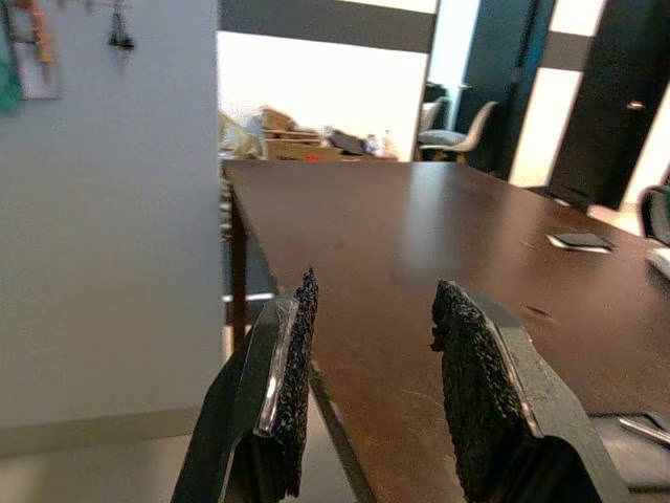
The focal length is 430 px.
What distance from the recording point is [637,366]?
38.1 cm

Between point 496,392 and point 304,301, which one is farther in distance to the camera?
point 304,301

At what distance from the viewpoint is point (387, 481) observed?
0.242 m

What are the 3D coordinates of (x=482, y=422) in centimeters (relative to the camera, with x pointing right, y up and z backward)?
(2.7, -3.2, -7.7)

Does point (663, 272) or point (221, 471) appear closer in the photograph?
point (221, 471)

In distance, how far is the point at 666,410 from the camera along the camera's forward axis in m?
0.322

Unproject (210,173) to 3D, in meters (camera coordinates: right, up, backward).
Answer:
(-0.244, 0.146, -0.845)

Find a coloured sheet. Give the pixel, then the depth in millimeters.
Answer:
(28,59), 674 millimeters

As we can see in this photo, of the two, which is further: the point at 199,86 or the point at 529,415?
the point at 199,86

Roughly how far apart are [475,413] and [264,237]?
0.513 m

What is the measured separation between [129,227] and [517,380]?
88.6 cm

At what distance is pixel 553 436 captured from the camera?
0.065 m

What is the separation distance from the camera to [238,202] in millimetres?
747

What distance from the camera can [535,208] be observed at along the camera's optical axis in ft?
2.853

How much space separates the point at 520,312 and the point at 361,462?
28.1 centimetres

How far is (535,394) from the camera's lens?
7.1cm

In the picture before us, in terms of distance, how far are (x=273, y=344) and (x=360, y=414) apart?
0.762 feet

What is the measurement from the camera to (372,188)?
88.7 centimetres
